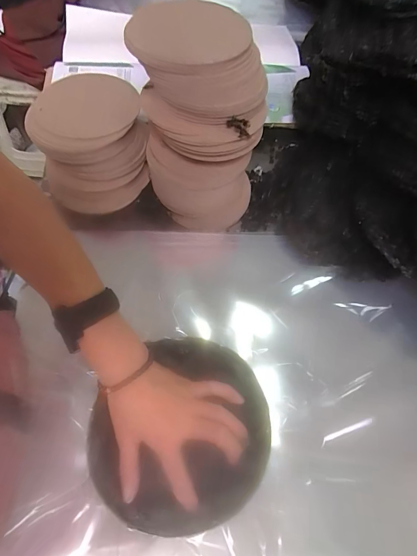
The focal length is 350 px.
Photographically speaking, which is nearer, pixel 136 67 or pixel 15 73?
pixel 136 67

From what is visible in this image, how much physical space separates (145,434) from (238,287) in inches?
9.76

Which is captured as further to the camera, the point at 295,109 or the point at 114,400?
the point at 295,109

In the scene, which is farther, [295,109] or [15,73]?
[15,73]

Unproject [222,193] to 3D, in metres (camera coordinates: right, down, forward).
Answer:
(0.021, -0.122, 0.496)

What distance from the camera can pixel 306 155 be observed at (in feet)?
1.982

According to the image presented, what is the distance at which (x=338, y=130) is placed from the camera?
0.548m

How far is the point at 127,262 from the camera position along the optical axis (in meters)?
0.498

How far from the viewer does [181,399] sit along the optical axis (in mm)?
349

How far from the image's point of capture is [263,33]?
767 millimetres

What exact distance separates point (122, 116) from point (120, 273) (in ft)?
0.684

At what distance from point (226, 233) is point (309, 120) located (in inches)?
9.98

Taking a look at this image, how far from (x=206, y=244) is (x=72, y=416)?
11.50 inches

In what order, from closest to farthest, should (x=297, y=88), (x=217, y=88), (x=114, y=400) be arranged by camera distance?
(x=114, y=400) < (x=217, y=88) < (x=297, y=88)

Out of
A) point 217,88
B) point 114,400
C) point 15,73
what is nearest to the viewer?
point 114,400

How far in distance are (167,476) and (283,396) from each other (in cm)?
22.1

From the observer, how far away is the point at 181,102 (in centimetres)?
38.9

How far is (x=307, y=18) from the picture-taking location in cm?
83.7

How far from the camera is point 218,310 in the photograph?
0.508 m

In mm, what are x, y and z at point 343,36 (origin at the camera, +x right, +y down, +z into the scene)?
(262, -469, 664)

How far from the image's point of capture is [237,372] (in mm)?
374

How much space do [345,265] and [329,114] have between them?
0.245 metres

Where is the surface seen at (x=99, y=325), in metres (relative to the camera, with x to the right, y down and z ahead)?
(-0.102, 0.044, 0.327)
